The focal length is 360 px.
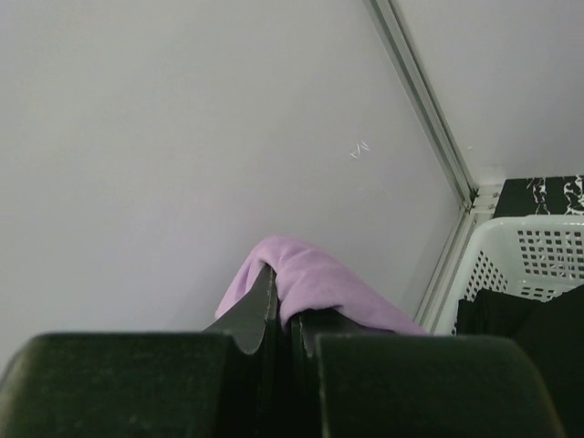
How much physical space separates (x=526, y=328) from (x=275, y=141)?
0.36m

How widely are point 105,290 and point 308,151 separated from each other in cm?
27.9

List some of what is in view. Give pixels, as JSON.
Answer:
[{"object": "lilac-purple cloth trousers", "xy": [319, 284]}]

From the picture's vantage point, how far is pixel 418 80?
1.910 ft

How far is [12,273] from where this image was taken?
266 mm

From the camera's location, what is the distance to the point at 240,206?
15.45 inches

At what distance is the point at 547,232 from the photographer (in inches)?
18.19

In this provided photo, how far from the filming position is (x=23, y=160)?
26.8 cm

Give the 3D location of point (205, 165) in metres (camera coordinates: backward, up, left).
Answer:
(-0.364, 0.058, 0.089)

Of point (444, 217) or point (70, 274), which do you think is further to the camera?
point (444, 217)

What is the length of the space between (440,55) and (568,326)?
16.33 inches

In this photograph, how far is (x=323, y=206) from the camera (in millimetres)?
476

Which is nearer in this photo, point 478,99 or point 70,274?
point 70,274

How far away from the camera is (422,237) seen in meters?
0.65

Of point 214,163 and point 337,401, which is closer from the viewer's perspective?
point 337,401

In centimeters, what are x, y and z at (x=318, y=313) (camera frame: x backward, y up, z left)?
(-9.0, -2.3, -0.6)

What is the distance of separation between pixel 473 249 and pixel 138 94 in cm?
45.5

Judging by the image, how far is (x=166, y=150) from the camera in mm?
337
